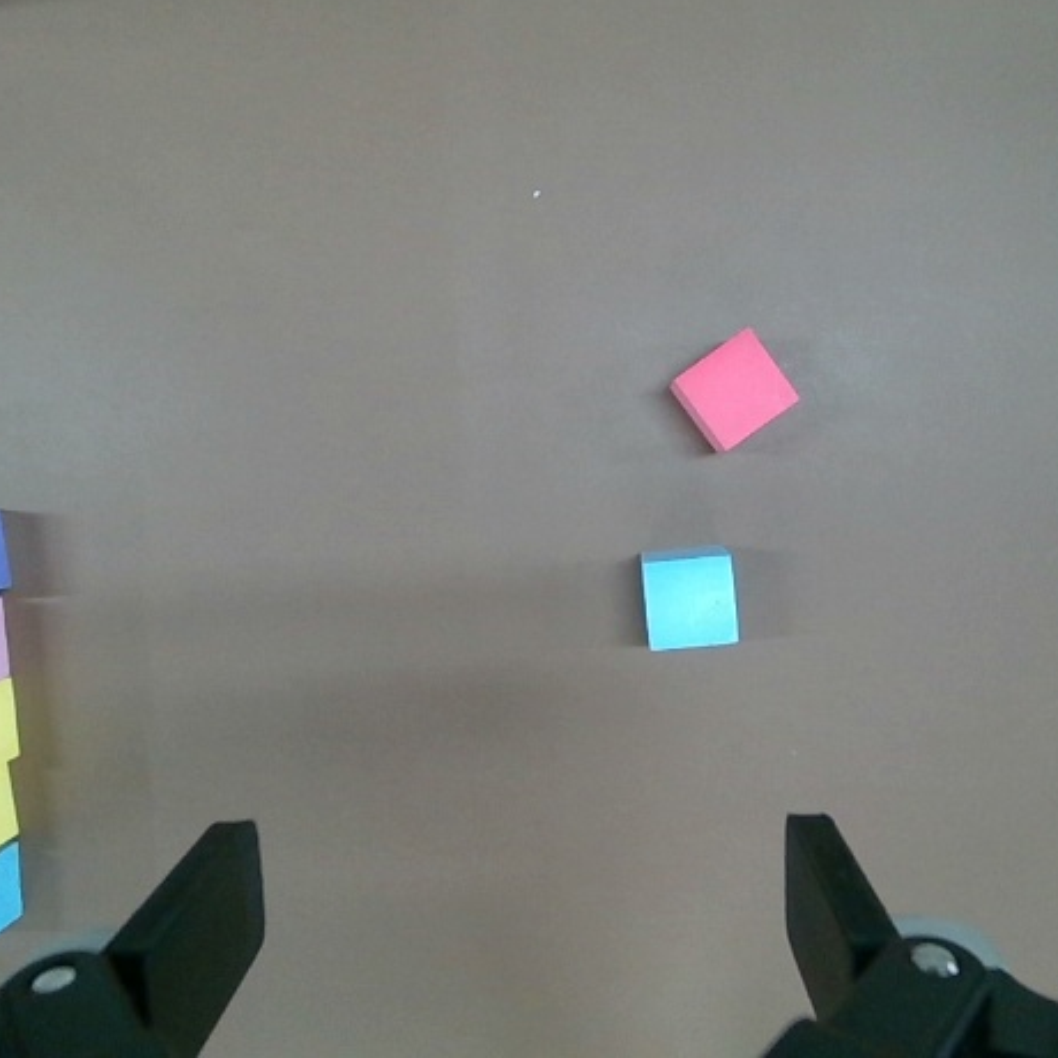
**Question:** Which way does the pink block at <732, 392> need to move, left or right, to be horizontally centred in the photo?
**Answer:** left

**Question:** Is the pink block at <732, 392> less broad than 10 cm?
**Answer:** yes

